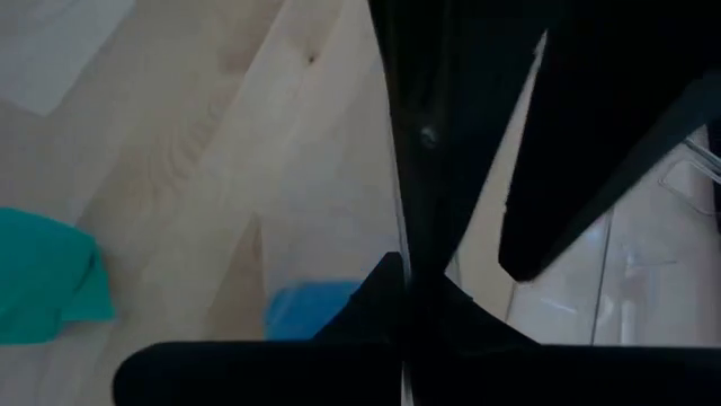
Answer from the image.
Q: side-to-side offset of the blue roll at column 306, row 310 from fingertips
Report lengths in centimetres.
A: 5 centimetres left.
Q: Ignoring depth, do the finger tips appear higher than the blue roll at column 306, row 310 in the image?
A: Yes.
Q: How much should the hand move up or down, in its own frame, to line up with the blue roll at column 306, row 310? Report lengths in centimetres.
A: You'd move 9 centimetres down.
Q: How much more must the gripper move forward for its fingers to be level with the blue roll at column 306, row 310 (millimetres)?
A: Looks like 100 millimetres.
